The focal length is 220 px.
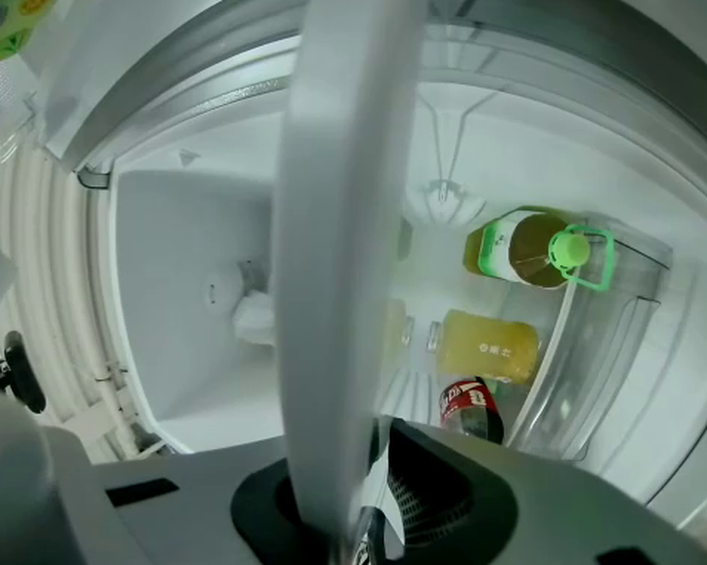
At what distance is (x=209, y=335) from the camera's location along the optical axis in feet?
1.43

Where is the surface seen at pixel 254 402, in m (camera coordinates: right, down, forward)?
(-0.205, 0.235, 0.400)

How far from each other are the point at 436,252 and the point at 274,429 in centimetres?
48.1

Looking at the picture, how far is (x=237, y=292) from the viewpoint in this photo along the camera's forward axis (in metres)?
0.47

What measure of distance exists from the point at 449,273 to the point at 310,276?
48.5 centimetres

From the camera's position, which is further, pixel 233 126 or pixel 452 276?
pixel 452 276

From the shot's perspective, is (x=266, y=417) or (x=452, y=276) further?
(x=452, y=276)

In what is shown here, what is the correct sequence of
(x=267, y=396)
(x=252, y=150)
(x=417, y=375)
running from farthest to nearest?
(x=417, y=375) > (x=267, y=396) > (x=252, y=150)

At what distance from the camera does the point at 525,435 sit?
0.706 feet

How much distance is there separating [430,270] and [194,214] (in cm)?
48.9

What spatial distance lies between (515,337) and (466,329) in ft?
0.23

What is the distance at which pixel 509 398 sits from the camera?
27.3 cm

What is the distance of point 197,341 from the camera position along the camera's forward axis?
408 millimetres

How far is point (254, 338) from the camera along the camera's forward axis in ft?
1.50

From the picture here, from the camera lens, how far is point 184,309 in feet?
1.24

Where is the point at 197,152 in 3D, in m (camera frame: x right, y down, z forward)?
(-0.177, -0.148, 0.214)

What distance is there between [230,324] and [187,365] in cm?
12.3

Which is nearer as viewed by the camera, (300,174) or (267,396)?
(300,174)

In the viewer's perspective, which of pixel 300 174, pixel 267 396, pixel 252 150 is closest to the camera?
pixel 300 174

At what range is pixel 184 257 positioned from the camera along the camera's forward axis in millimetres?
367

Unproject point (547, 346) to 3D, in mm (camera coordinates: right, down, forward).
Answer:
(251, 79, 219)

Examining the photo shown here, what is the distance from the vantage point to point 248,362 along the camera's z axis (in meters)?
0.53

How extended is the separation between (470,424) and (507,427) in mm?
60
